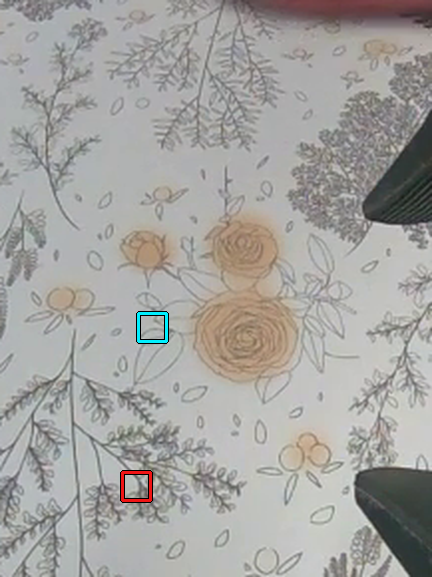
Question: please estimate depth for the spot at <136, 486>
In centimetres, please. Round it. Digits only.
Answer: 26

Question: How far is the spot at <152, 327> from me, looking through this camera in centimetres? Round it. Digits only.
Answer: 30

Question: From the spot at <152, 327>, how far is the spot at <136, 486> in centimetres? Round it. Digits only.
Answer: 6

